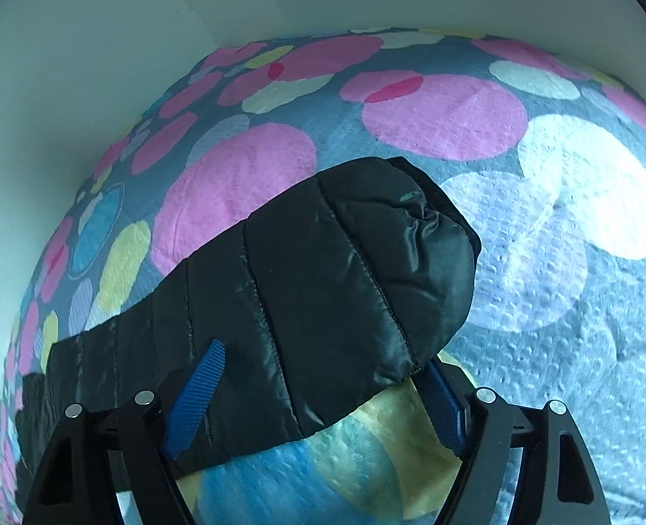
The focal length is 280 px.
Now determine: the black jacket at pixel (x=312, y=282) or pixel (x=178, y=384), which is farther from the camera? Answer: The black jacket at pixel (x=312, y=282).
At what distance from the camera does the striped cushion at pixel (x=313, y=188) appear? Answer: This image doesn't seem to have a striped cushion in it.
